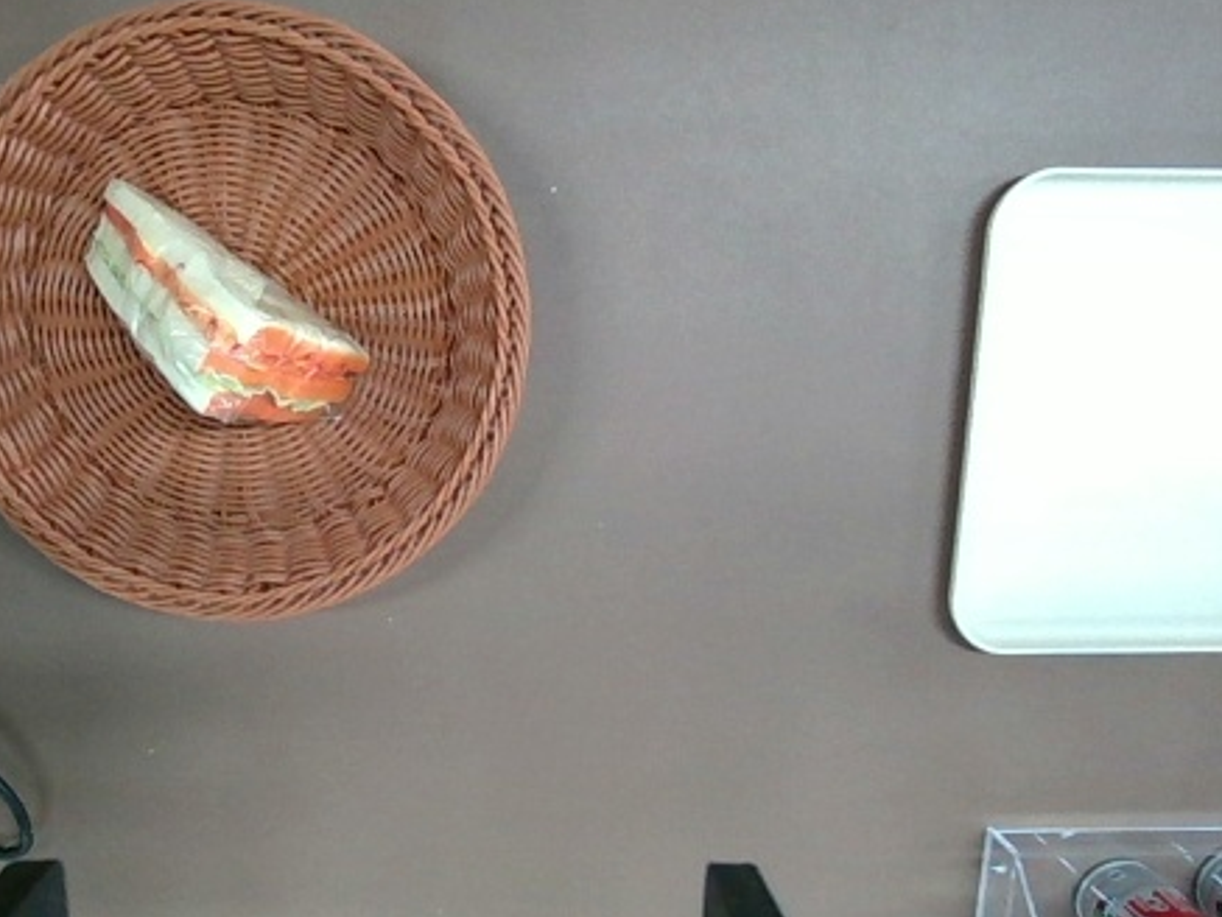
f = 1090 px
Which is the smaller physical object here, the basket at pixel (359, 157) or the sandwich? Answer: sandwich
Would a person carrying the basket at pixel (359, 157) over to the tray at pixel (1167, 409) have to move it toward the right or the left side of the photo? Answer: right
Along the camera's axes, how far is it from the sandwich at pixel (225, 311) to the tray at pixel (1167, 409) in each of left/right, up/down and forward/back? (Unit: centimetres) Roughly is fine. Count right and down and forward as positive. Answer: 49, 2, 14
